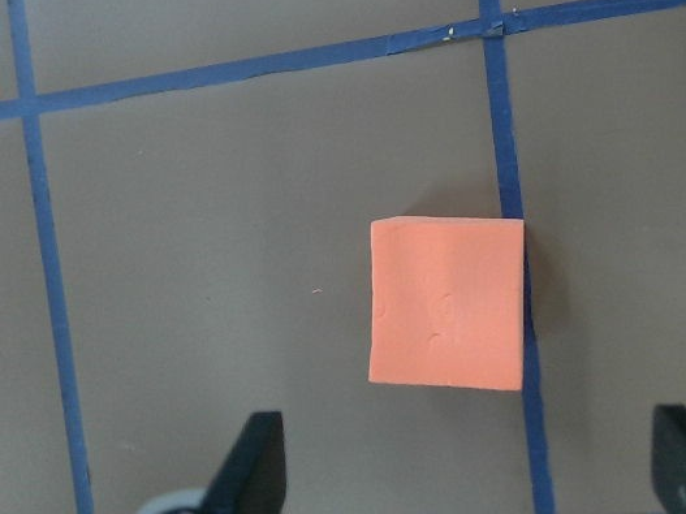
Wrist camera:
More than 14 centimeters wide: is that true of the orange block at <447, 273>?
No.
